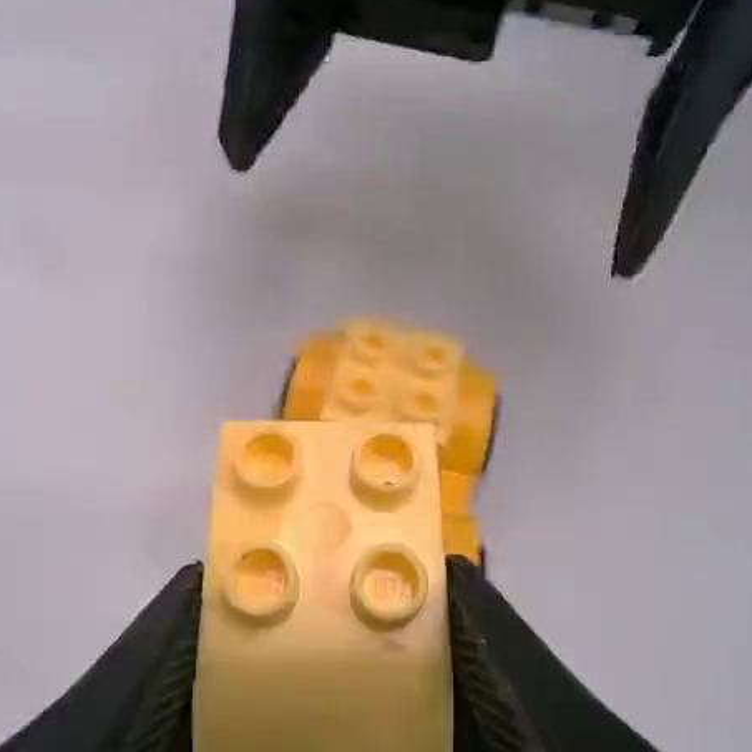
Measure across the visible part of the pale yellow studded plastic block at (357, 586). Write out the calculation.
True span ≈ 3.1 cm
Opposite edges: (203, 586), (445, 586)
Span in the image = 445 - 203 = 242 px
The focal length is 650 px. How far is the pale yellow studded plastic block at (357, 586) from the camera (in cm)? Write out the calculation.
Depth = focal length · true span / span in the image = 650 · 3.1 / 242 = 8.3 cm
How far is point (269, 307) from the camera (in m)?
0.24
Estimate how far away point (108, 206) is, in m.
0.27
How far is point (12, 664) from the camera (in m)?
0.16
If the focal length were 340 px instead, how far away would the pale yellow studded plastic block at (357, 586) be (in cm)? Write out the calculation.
Depth = focal length · true span / span in the image = 340 · 3.1 / 242 = 4.4 cm
